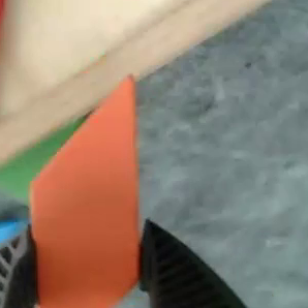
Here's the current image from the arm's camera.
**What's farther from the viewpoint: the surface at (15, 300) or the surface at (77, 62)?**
surface at (77, 62)

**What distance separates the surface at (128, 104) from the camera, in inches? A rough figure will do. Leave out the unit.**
4

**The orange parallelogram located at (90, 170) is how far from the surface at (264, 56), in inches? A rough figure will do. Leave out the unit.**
3

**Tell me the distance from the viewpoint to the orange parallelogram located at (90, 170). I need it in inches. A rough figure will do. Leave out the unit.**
5

